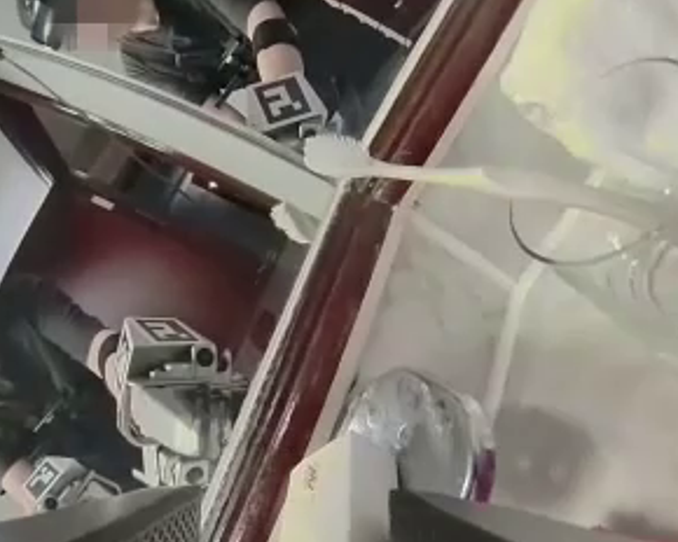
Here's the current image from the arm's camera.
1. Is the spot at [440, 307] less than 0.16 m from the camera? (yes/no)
no
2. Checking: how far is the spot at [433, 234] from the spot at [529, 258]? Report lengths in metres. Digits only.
0.064
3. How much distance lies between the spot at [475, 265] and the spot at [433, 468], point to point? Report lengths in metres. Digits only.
0.137
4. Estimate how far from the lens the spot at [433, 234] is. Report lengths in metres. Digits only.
0.203
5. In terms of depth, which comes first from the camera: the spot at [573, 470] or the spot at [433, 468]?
spot at [433, 468]
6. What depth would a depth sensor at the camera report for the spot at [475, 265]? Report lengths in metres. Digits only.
0.211
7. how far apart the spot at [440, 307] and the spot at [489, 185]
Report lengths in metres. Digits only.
0.086
